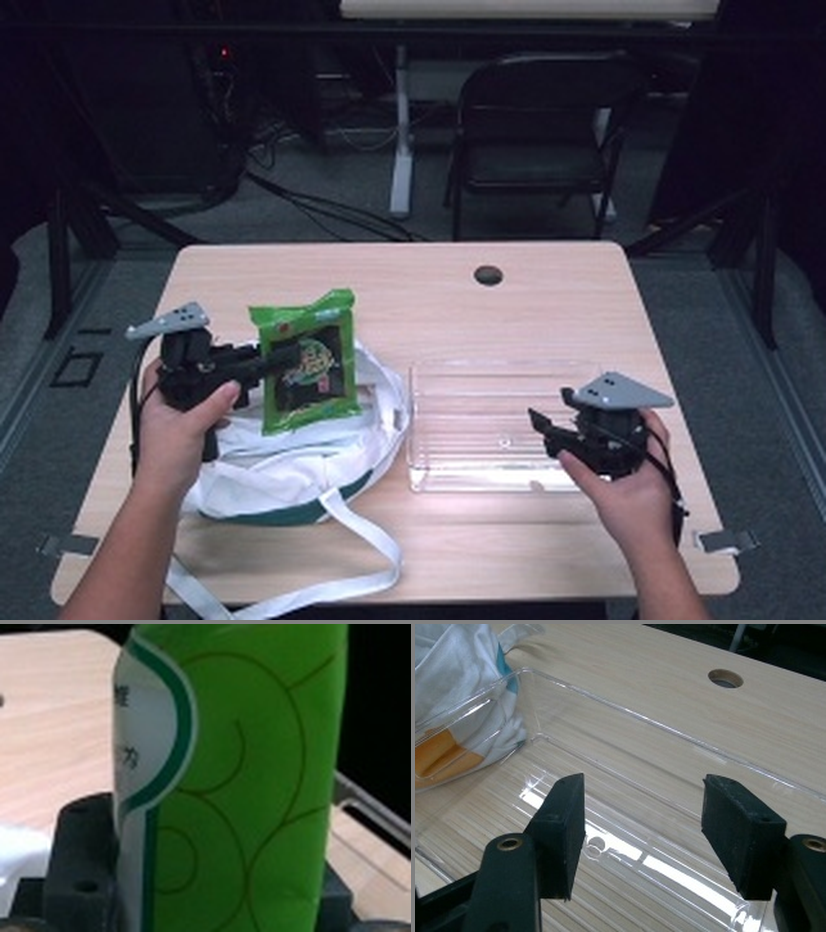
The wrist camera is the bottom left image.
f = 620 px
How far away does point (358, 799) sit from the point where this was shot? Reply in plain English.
Measured from the camera, point (358, 799) is 47.9 centimeters away.
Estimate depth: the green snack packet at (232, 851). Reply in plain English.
Looking through the camera, the green snack packet at (232, 851) is about 7.5 centimeters away.
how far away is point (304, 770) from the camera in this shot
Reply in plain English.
In this image, the depth of point (304, 770) is roughly 7.4 centimeters.
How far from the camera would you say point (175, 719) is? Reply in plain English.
The depth of point (175, 719) is 7.2 centimeters.
